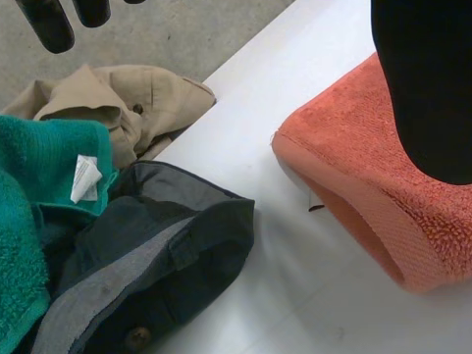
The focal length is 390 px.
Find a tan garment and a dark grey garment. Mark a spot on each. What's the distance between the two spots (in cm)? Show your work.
Tan garment: at (142, 102), depth ≈ 57.5 cm
Dark grey garment: at (169, 244), depth ≈ 19.6 cm
Difference across the image ≈ 13.2 cm
Depth difference = 57.5 - 19.6 = 37.9 cm
Total distance = √(difference across the image² + depth difference²) = √(13.2² + 37.9²) = 40.1 cm
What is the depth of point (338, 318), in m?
0.182
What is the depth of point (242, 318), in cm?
22.2
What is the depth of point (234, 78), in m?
0.588
